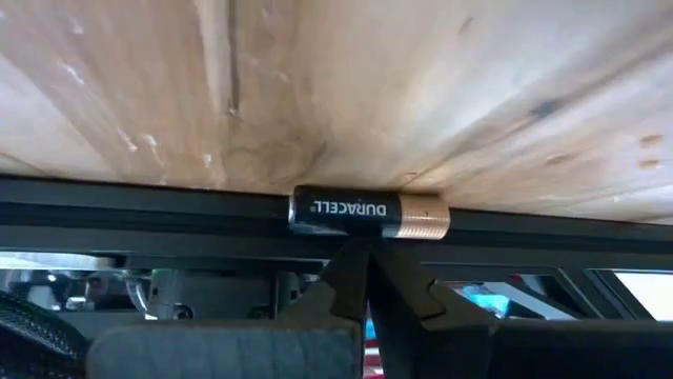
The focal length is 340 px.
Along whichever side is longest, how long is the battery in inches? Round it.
That's around 2 inches.
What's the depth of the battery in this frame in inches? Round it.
4 inches.
